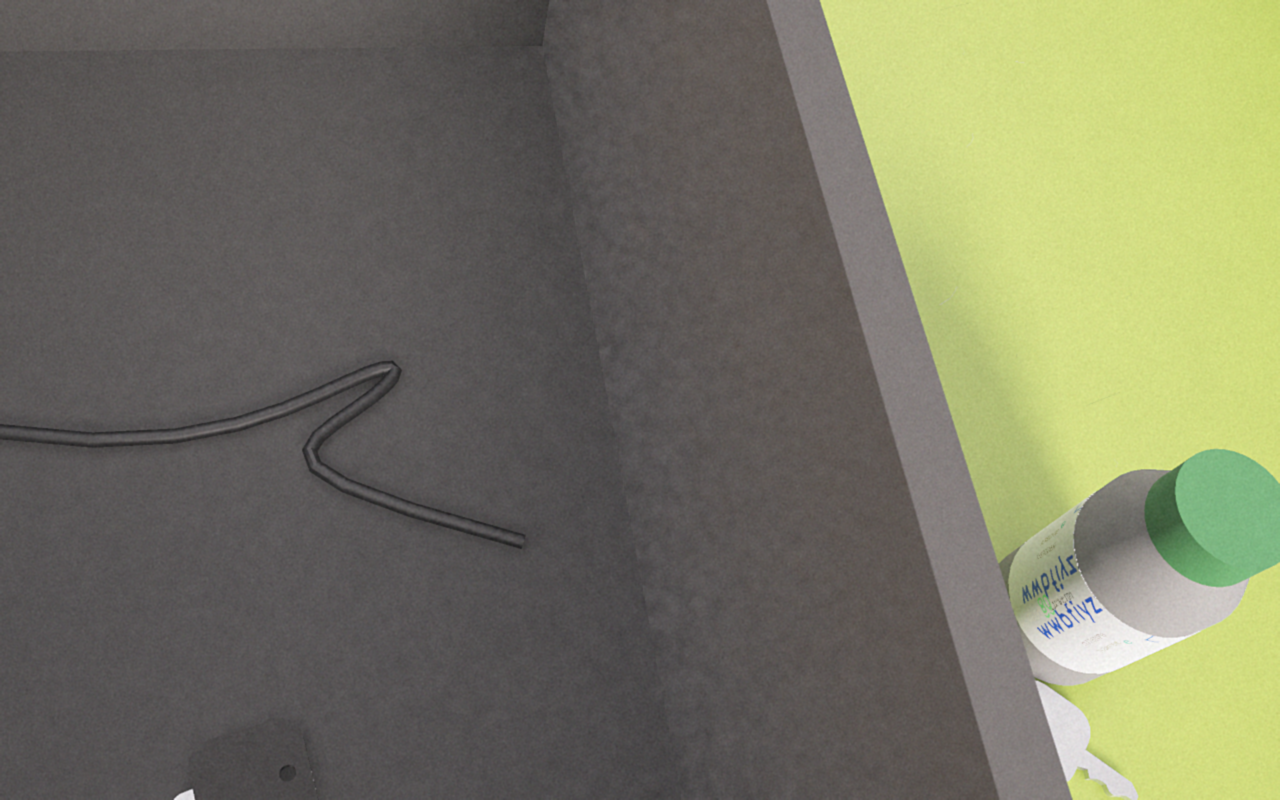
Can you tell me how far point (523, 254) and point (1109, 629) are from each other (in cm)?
19.9

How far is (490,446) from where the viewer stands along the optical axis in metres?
0.339

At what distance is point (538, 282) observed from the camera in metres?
0.366

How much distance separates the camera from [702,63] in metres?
0.240

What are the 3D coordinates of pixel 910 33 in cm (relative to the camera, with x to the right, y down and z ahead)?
(10.2, -13.8, 44.8)

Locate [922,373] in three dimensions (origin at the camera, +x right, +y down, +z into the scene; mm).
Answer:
(42, -4, 175)

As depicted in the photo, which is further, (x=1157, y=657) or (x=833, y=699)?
(x=1157, y=657)

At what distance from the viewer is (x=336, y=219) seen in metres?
0.363

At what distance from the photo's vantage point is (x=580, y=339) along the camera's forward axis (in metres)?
0.360

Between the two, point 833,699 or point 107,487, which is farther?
point 107,487

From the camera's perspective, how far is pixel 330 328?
1.137ft

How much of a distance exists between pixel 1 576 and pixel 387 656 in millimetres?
98

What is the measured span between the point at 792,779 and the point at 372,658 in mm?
129

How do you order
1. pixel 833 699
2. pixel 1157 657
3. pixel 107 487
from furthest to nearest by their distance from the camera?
pixel 1157 657, pixel 107 487, pixel 833 699

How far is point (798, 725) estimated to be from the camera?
0.713 feet

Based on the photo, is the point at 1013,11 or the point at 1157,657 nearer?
the point at 1157,657

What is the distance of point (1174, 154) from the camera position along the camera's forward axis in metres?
0.445

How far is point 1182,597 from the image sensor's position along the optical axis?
28.3 centimetres

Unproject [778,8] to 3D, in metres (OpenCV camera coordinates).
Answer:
(0.024, -0.067, 0.203)

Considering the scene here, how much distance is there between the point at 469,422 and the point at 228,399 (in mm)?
67

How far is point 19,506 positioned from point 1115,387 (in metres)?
0.330

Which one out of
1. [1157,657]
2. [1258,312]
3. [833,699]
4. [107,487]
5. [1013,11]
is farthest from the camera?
[1013,11]

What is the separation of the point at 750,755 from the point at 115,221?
24.0 cm
